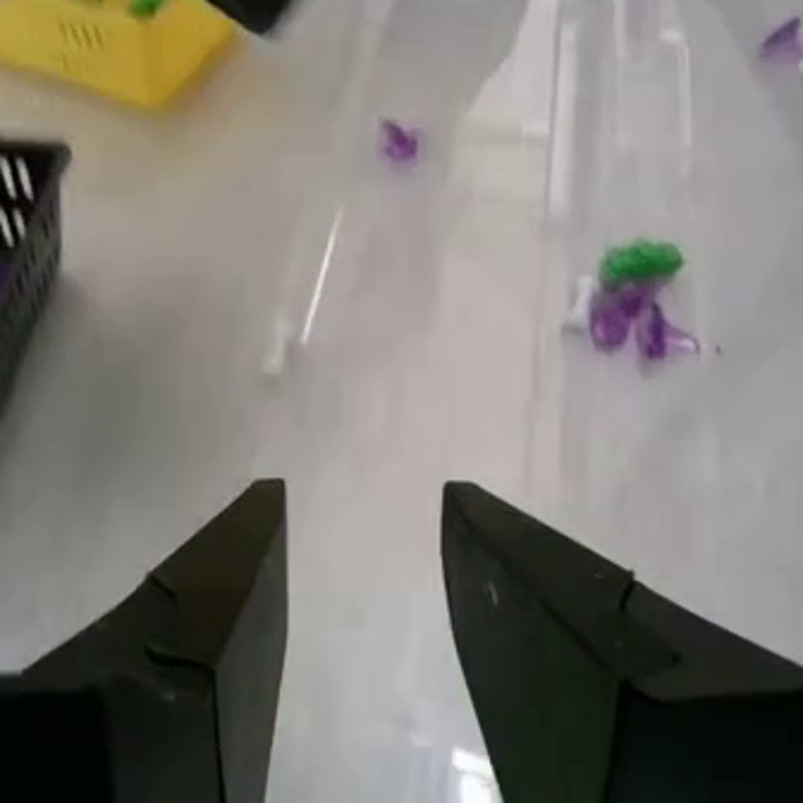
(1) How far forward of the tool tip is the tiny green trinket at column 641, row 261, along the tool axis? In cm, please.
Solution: Still 20.6 centimeters.
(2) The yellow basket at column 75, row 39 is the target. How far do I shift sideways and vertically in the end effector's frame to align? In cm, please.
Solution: The sideways and vertical offset from the gripper's axis to the yellow basket at column 75, row 39 is 11.2 centimeters left and 8.1 centimeters up.
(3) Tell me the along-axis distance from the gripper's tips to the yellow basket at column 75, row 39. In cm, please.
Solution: Something like 28.5 centimeters.
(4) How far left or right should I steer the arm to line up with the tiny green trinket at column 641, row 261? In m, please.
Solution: Roughly 0.125 meters right for the tiny green trinket at column 641, row 261.
